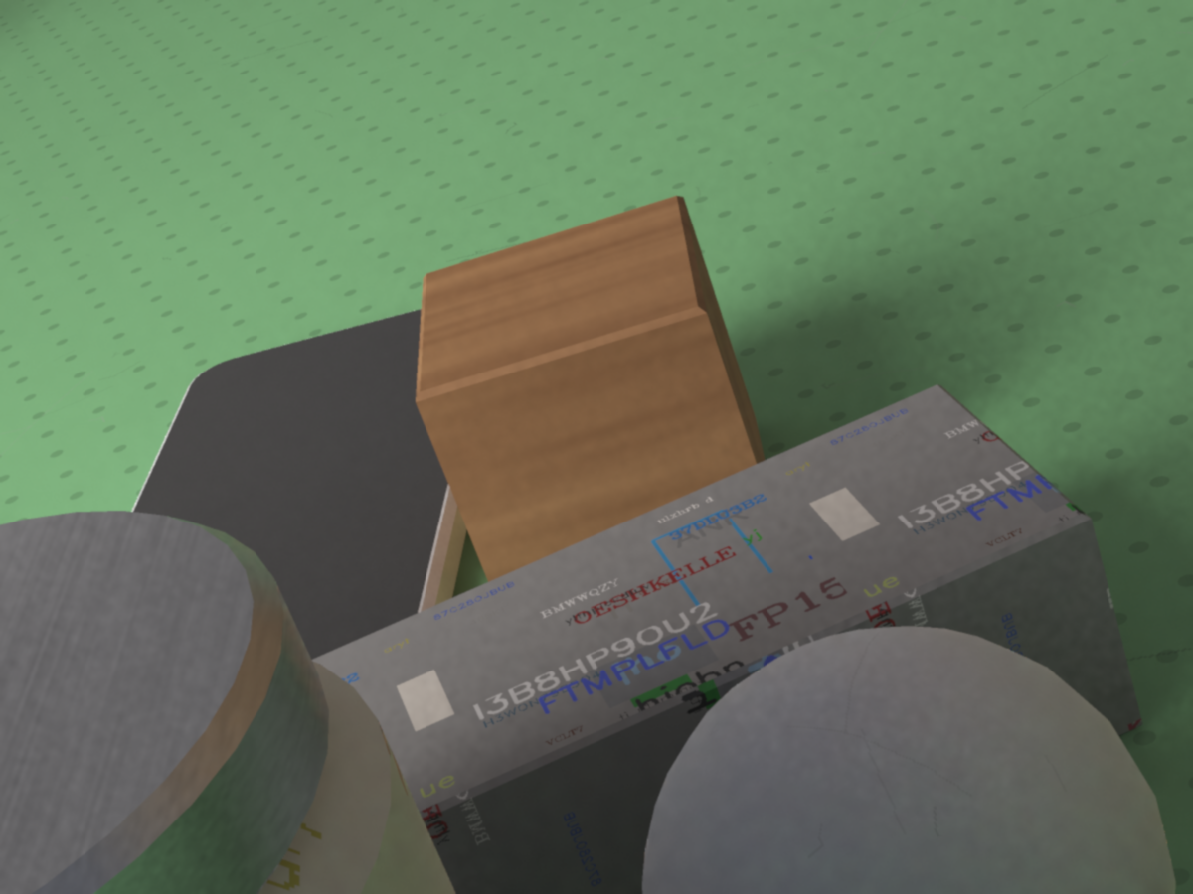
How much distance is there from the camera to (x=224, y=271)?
1.814 ft

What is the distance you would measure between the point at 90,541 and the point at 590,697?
8.6 centimetres

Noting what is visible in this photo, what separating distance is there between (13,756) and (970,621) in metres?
0.14

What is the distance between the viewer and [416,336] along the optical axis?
1.522 ft

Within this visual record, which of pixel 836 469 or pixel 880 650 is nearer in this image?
pixel 880 650

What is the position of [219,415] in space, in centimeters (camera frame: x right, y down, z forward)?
(-7.6, -0.6, 46.1)

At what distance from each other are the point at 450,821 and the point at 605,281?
11.3 centimetres

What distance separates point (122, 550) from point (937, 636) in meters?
0.09

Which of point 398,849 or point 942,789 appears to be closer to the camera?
point 398,849

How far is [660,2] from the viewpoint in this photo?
0.62 meters

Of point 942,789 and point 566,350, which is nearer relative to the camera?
point 942,789

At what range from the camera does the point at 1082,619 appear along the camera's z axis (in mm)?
292

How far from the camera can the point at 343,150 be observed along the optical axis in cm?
60.2

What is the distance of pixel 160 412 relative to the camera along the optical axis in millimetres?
492

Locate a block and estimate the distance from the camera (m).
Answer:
(580, 382), 0.349 m

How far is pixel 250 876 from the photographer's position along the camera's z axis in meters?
0.18

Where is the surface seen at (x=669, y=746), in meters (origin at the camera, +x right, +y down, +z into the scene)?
(0.009, 0.037, 0.282)

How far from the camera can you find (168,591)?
0.20 m
